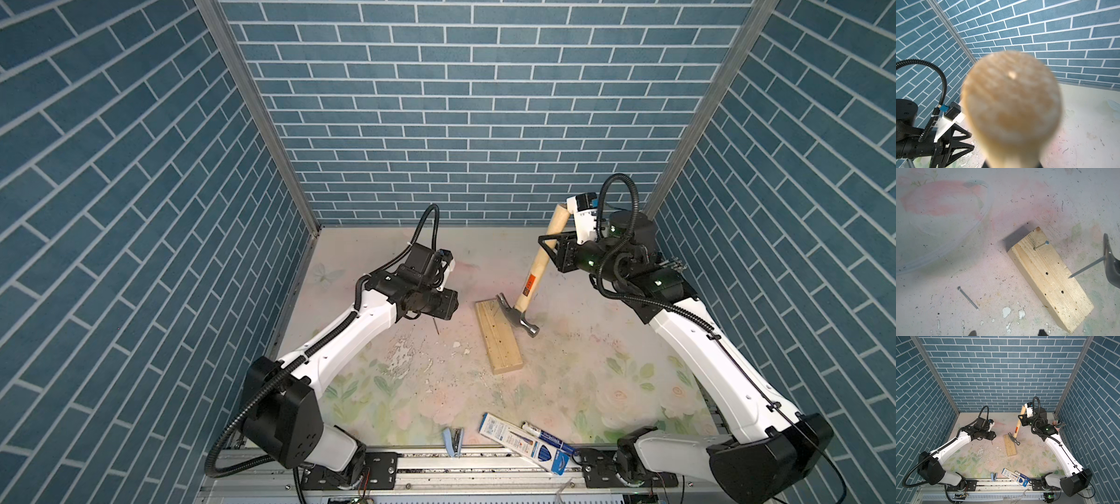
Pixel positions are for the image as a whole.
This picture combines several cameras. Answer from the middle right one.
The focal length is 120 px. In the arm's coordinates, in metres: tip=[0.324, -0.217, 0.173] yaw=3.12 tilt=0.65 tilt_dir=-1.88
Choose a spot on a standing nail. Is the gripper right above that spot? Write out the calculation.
Standing nail: pixel (1041, 245)
Going straight down, the gripper lands at: (991, 302)
Offset right in the image ≈ 0.095 m
Offset up in the image ≈ 0.107 m
Image right, in the arm's axes = (cos(yaw), sin(yaw)) = (cos(3.12), sin(3.12)) = (-1.000, 0.022)
Image up, in the arm's axes = (-sin(yaw), cos(yaw)) = (-0.022, -1.000)
Move = offset right × image right + offset up × image up = 0.095 × (-1.000, 0.022) + 0.107 × (-0.022, -1.000) = (-0.097, -0.105) m
Goal = tip + move = (0.324, -0.217) + (-0.097, -0.105) = (0.227, -0.322) m
Length of the move = √((-0.097)² + (-0.105)²) = 0.143 m
Lined up (within 0.02 m)? 0.143 ≥ 0.02, so no
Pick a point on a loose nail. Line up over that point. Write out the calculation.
Loose nail: pixel (968, 298)
Going straight down, the gripper lands at: (991, 302)
Offset right in the image ≈ -0.047 m
Offset up in the image ≈ 0.008 m
Image right, in the arm's axes = (cos(yaw), sin(yaw)) = (cos(3.12), sin(3.12)) = (-1.000, 0.022)
Image up, in the arm's axes = (-sin(yaw), cos(yaw)) = (-0.022, -1.000)
Move = offset right × image right + offset up × image up = -0.047 × (-1.000, 0.022) + 0.008 × (-0.022, -1.000) = (0.047, -0.009) m
Goal = tip + move = (0.324, -0.217) + (0.047, -0.009) = (0.371, -0.226) m
Length of the move = √(0.047² + (-0.009)²) = 0.048 m
Lined up already (within 0.02 m)? 0.048 ≥ 0.02, so no
